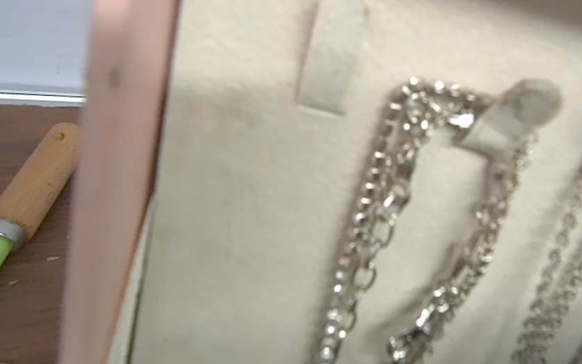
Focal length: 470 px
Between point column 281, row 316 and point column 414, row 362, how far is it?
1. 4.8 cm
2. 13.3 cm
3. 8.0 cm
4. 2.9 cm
4
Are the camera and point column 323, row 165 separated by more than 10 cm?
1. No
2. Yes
1
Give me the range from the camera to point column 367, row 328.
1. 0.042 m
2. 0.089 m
2
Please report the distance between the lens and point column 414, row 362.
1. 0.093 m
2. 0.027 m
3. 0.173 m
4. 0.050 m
1
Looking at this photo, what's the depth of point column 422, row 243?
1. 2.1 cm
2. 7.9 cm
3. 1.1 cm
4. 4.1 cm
2
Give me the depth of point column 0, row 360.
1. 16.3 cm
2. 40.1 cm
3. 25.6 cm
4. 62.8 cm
3
